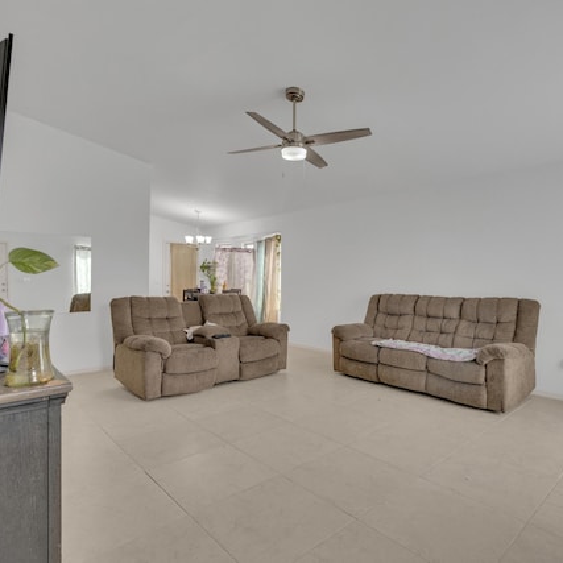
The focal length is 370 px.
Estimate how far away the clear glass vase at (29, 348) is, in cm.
88.9
